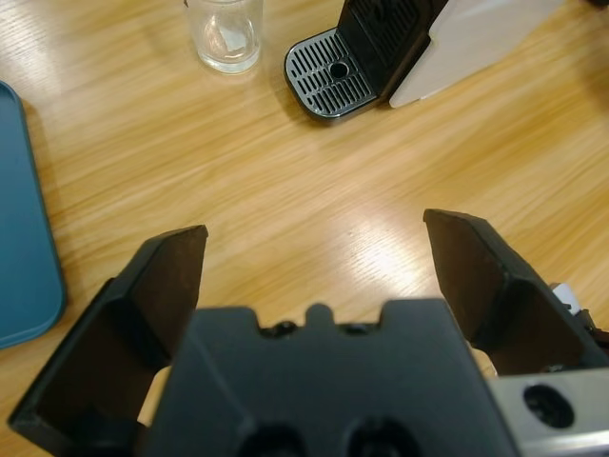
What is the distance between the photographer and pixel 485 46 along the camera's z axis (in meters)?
0.272

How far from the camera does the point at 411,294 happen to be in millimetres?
304

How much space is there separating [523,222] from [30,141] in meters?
0.522

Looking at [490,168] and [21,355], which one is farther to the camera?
[490,168]

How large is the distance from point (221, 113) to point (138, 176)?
101mm

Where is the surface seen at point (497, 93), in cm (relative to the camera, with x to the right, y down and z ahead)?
(23.1, -18.9, 34.7)

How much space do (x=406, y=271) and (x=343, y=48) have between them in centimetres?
24.0

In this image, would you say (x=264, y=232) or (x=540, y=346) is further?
(x=264, y=232)

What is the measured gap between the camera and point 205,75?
0.285m

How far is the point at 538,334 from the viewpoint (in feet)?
0.228

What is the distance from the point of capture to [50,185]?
0.250m

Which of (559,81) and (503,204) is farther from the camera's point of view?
(559,81)

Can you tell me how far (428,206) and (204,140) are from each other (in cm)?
24.7

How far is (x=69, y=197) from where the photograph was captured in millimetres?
252

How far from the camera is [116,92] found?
0.268 m

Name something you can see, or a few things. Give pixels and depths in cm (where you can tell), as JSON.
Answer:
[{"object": "drip tray", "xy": [328, 75], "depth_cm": 28.2}, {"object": "glass", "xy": [225, 32]}]

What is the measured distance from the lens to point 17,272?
237 millimetres

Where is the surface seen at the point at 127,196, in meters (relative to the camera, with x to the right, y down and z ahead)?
(-0.170, -0.046, 0.261)
